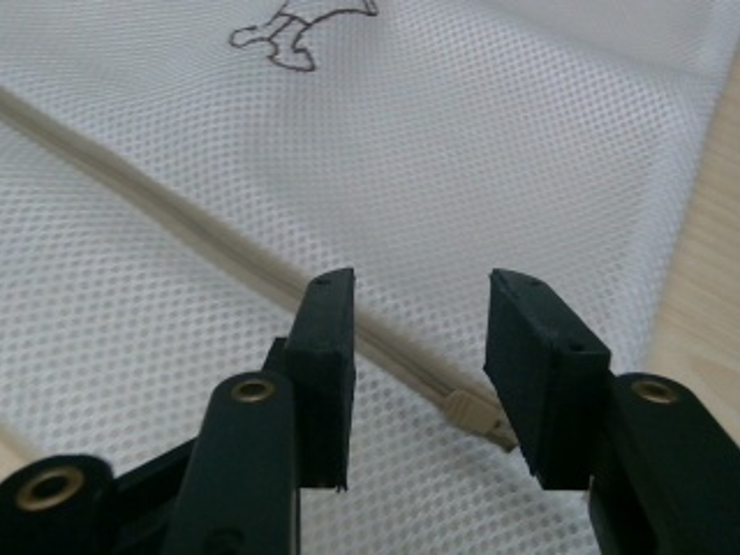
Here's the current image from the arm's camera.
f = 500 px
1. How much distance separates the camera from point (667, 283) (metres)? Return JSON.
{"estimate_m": 0.203}
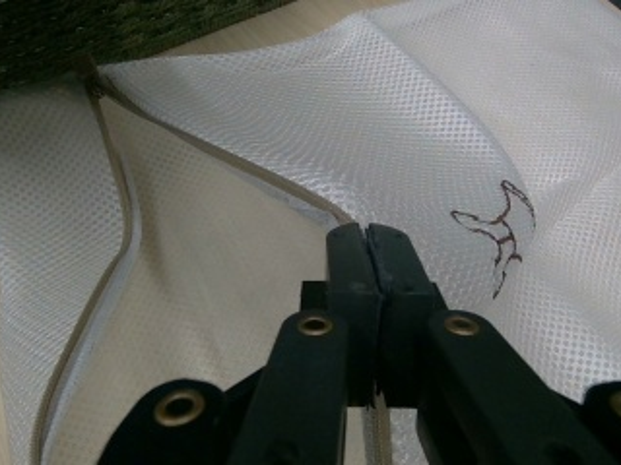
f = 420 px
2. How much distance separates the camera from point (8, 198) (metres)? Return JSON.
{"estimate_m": 0.223}
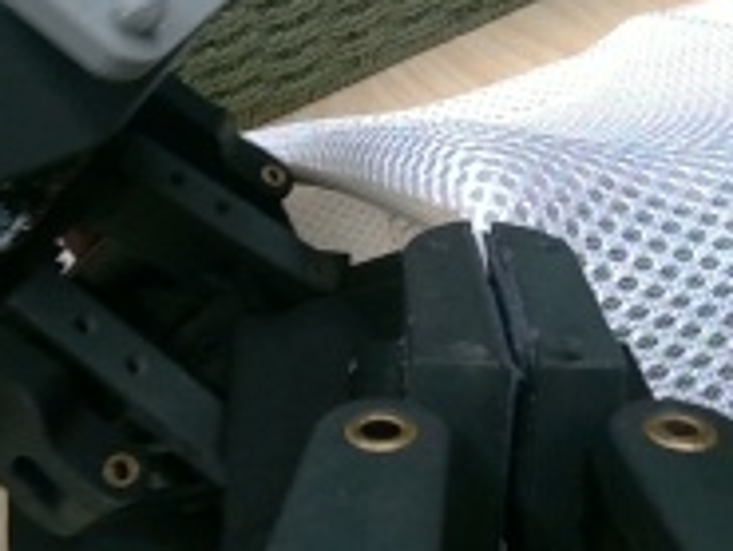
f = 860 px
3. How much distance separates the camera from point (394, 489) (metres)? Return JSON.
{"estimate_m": 0.082}
